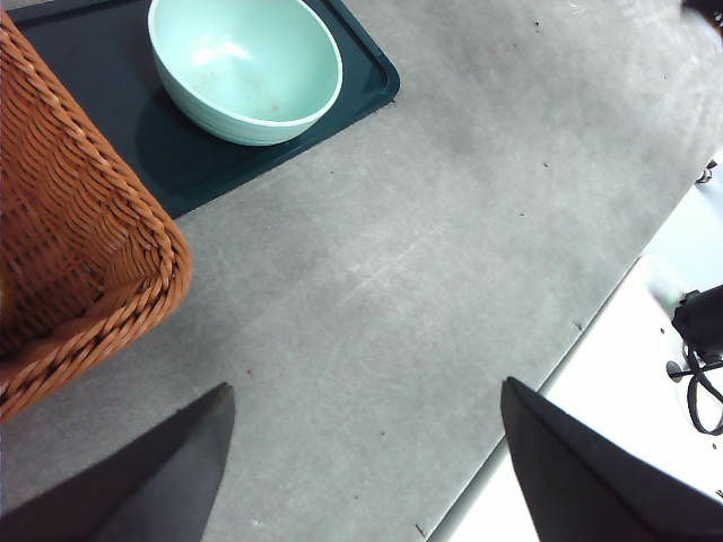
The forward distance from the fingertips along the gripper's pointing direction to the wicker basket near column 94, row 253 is 0.155 m.
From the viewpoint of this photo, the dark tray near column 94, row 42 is 0.338 m away.
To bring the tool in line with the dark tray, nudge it left.
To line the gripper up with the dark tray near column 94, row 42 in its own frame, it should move 0.182 m to the left and 0.094 m up.
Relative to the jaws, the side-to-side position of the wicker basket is 0.147 m to the left.
